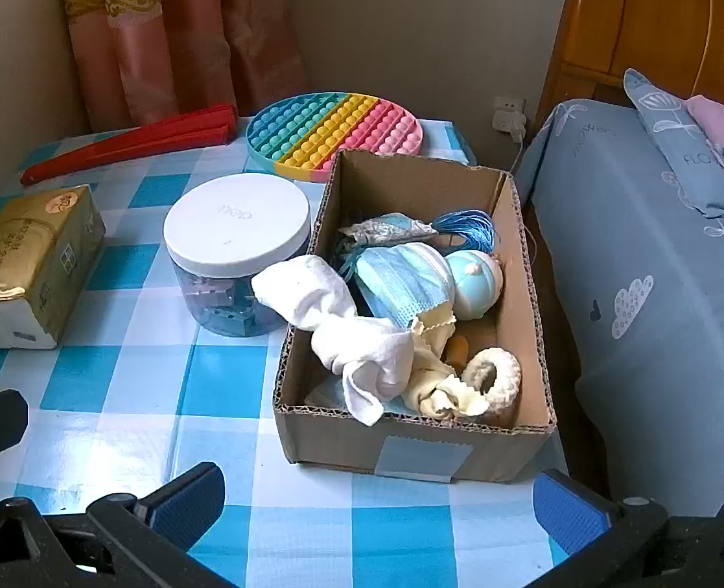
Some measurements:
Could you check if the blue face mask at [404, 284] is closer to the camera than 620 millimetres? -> yes
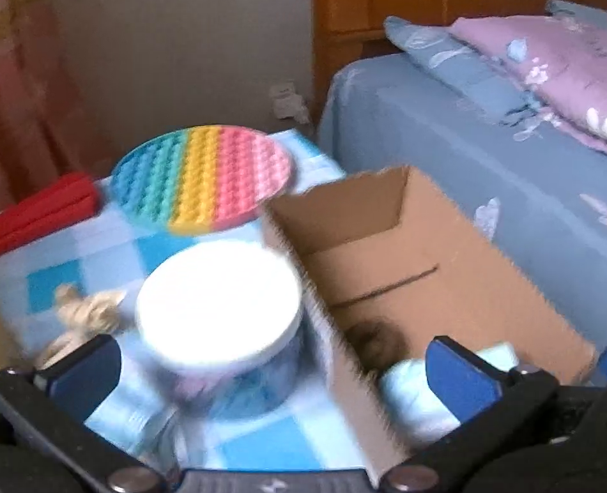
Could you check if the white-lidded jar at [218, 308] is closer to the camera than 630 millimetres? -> yes
